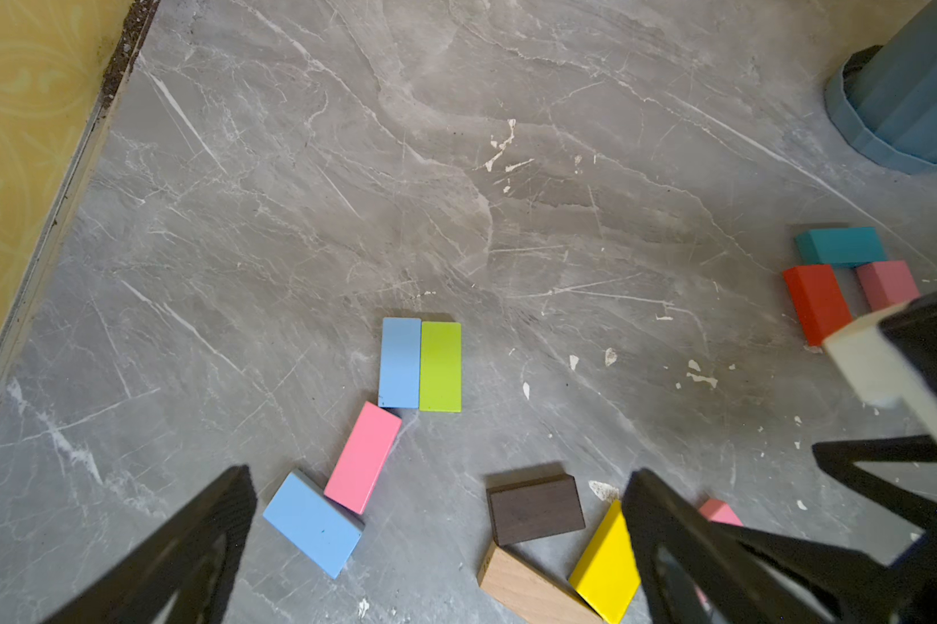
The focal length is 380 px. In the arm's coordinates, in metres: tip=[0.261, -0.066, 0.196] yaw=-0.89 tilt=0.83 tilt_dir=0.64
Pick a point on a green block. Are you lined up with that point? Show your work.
Green block: at (441, 335)
Spot straight below the gripper: (418, 448)
Error right in the image ≈ 0.016 m
Error up in the image ≈ 0.074 m
Image right, in the arm's axes = (cos(yaw), sin(yaw)) = (cos(-0.89), sin(-0.89)) = (0.629, -0.777)
Image up, in the arm's axes = (-sin(yaw), cos(yaw)) = (0.777, 0.629)
Move = error right × image right + error up × image up = 0.016 × (0.629, -0.777) + 0.074 × (0.777, 0.629) = (0.068, 0.034) m
Goal = tip + move = (0.261, -0.066) + (0.068, 0.034) = (0.329, -0.032) m
Length of the move = √(0.068² + 0.034²) = 0.076 m
Lined up (within 0.02 m)? 0.076 ≥ 0.02, so no
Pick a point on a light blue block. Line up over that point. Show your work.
Light blue block: at (324, 529)
Spot straight below the gripper: (418, 448)
Error right in the image ≈ -0.060 m
Error up in the image ≈ -0.044 m
Image right, in the arm's axes = (cos(yaw), sin(yaw)) = (cos(-0.89), sin(-0.89)) = (0.629, -0.777)
Image up, in the arm's axes = (-sin(yaw), cos(yaw)) = (0.777, 0.629)
Move = error right × image right + error up × image up = -0.060 × (0.629, -0.777) + (-0.044) × (0.777, 0.629) = (-0.072, 0.019) m
Goal = tip + move = (0.261, -0.066) + (-0.072, 0.019) = (0.189, -0.047) m
Length of the move = √((-0.072)² + 0.019²) = 0.074 m
Already lined up (within 0.02 m)? 0.074 ≥ 0.02, so no
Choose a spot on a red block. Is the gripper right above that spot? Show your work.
Red block: at (810, 280)
Spot straight below the gripper: (418, 448)
Error right in the image ≈ 0.320 m
Error up in the image ≈ 0.118 m
Image right, in the arm's axes = (cos(yaw), sin(yaw)) = (cos(-0.89), sin(-0.89)) = (0.629, -0.777)
Image up, in the arm's axes = (-sin(yaw), cos(yaw)) = (0.777, 0.629)
Move = error right × image right + error up × image up = 0.320 × (0.629, -0.777) + 0.118 × (0.777, 0.629) = (0.293, -0.174) m
Goal = tip + move = (0.261, -0.066) + (0.293, -0.174) = (0.554, -0.240) m
Length of the move = √(0.293² + (-0.174)²) = 0.341 m
Lined up (within 0.02 m)? 0.341 ≥ 0.02, so no
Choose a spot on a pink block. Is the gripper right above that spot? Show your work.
Pink block: at (350, 487)
Spot straight below the gripper: (418, 448)
Error right in the image ≈ -0.044 m
Error up in the image ≈ -0.021 m
Image right, in the arm's axes = (cos(yaw), sin(yaw)) = (cos(-0.89), sin(-0.89)) = (0.629, -0.777)
Image up, in the arm's axes = (-sin(yaw), cos(yaw)) = (0.777, 0.629)
Move = error right × image right + error up × image up = -0.044 × (0.629, -0.777) + (-0.021) × (0.777, 0.629) = (-0.044, 0.021) m
Goal = tip + move = (0.261, -0.066) + (-0.044, 0.021) = (0.217, -0.045) m
Length of the move = √((-0.044)² + 0.021²) = 0.049 m
Lined up (within 0.02 m)? 0.049 ≥ 0.02, so no
